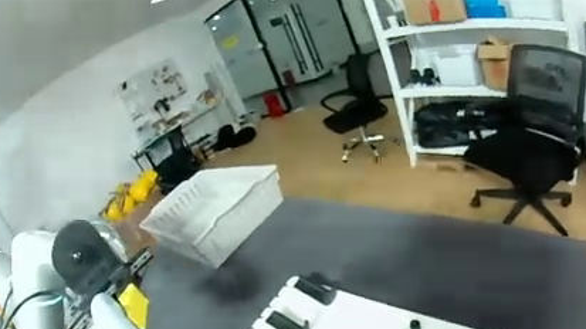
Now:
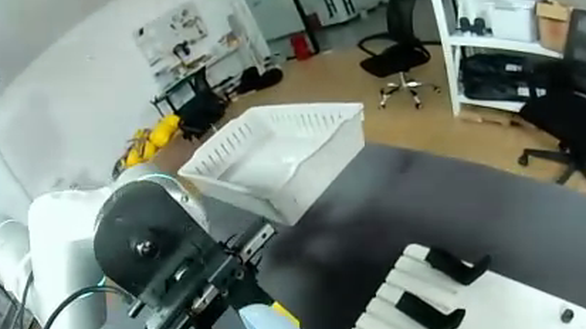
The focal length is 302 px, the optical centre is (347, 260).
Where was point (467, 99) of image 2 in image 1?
[422, 149]
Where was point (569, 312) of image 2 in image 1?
[416, 323]
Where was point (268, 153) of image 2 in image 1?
[209, 211]
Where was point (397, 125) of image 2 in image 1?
[354, 179]
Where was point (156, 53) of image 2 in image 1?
[138, 108]
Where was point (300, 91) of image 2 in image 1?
[271, 149]
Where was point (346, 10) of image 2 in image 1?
[316, 68]
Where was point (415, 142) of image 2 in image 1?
[371, 195]
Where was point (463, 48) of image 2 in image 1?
[415, 100]
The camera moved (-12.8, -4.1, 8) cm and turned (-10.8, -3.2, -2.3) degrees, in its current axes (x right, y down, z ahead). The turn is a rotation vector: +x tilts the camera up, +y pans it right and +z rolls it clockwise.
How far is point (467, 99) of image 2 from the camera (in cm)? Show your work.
Match in image 1: (422, 149)
Lens distortion: too large to triangulate
Depth by eye ≈ 166.1 cm
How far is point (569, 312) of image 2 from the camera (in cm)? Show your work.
Match in image 1: (416, 323)
Lens distortion: too large to triangulate
Depth by eye ≈ 23.0 cm
